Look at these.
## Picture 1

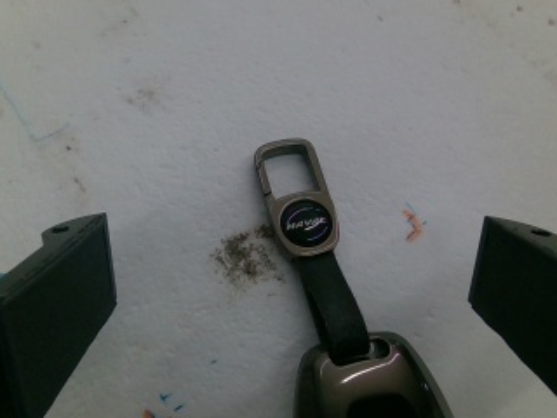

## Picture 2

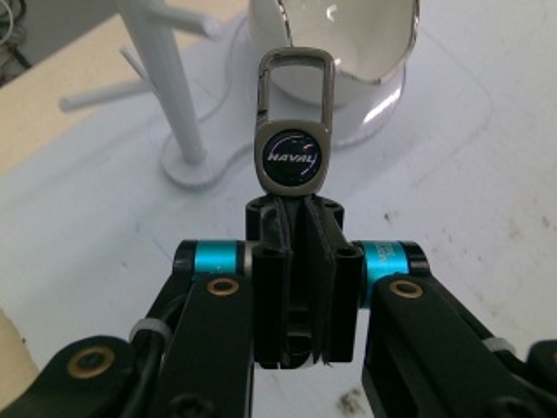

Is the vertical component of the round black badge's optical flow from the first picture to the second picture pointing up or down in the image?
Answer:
Up.
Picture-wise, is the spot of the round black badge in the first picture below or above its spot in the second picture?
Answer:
Below.
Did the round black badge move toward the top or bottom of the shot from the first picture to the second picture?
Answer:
Top.
